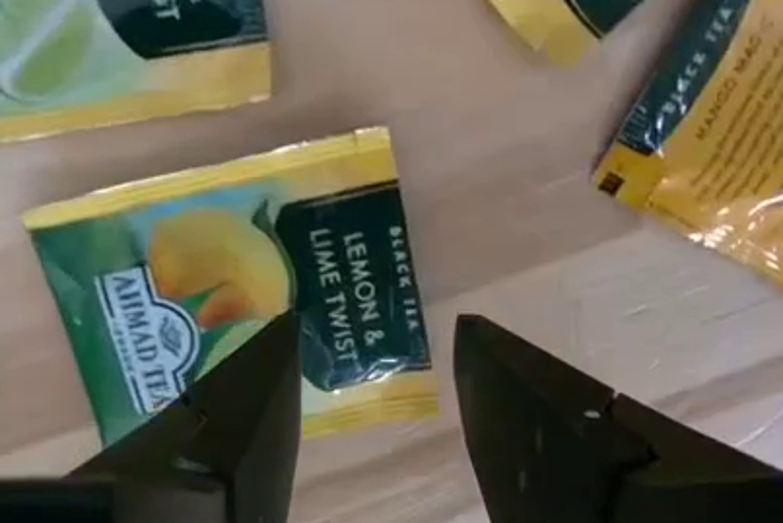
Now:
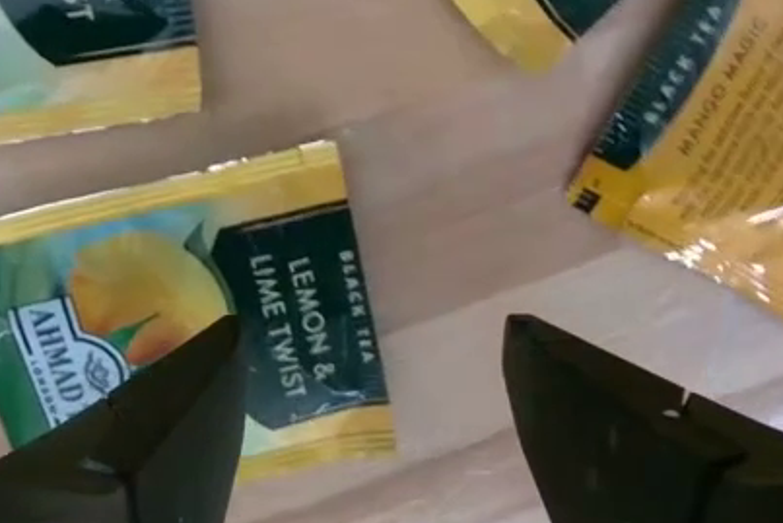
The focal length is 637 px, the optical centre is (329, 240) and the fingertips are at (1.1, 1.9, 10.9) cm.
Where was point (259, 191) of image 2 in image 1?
[318, 171]
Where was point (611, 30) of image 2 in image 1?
[632, 28]
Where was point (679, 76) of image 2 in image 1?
[693, 70]
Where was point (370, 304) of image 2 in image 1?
[415, 275]
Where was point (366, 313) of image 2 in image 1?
[412, 284]
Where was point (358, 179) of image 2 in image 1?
[407, 161]
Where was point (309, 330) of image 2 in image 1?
[361, 299]
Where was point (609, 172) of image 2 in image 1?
[631, 157]
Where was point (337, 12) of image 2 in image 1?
[387, 12]
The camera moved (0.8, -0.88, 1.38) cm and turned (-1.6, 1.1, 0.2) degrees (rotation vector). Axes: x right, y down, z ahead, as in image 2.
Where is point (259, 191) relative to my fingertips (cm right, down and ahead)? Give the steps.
Match in image 1: (318, 171)
Lens distortion: small
With the camera's turn undone = (318, 171) rotated by (1.6, -1.1, -0.2) degrees = (305, 153)
Parallax in x = 305 − 259 = 46 px
Pixels from centre = 305 − 329 = -24 px
Depth = (focal length × move right − pixels from centre × move ahead) ÷ parallax = (637 × 0.8 − (-24) × 1.38) ÷ 46 = (509.6 − (-33.12)) ÷ 46 = 542.72 ÷ 46 = 11.8 cm
Right of the camera = (x − centre x) × depth ÷ focal length = (259 − 329) × 11.8 ÷ 637 = -1.3 cm
Down from the camera = (y − centre y) × depth ÷ focal length = (191 − 240) × 11.8 ÷ 637 = -0.9 cm
Offset = (right, down, depth) − fingertips = (-1.3, -0.9, 11.8) − (1.1, 1.9, 10.9) = (-2.4, -2.8, 0.9) cm
Would closing now pinch that exact spot? no
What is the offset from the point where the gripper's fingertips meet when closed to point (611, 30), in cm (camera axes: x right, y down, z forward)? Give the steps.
Match in image 1: (632, 28)
Lens distortion: small
With the camera's turn undone = (632, 28) rotated by (1.6, -1.1, -0.2) degrees = (619, 9)
Parallax in y = 9 − 30 = -21 px
Pixels from centre = 9 − 240 = -231 px
Depth = (focal length × move down − pixels from centre × move ahead) ÷ parallax = (637 × (-0.88) − (-231) × 1.38) ÷ (-21) = (-560.56 − (-318.78)) ÷ (-21) = -241.78 ÷ (-21) = 11.5 cm
Right of the camera = (x − centre x) × depth ÷ focal length = (611 − 329) × 11.5 ÷ 637 = 5.1 cm
Down from the camera = (y − centre y) × depth ÷ focal length = (30 − 240) × 11.5 ÷ 637 = -3.8 cm
Offset = (right, down, depth) − fingertips = (5.1, -3.8, 11.5) − (1.1, 1.9, 10.9) = (4.0, -5.7, 0.6) cm
Would closing now pinch that exact spot? no
